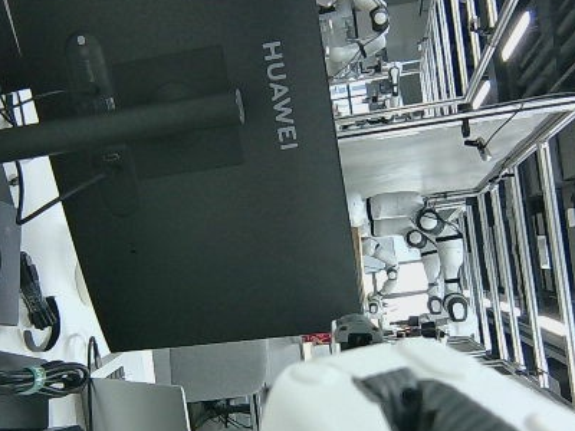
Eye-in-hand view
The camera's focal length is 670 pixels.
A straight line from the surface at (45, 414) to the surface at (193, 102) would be 17.8in long.
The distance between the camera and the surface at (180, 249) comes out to 30.7in.
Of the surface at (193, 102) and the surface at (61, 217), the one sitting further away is the surface at (61, 217).
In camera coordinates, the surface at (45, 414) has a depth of 32.7in.
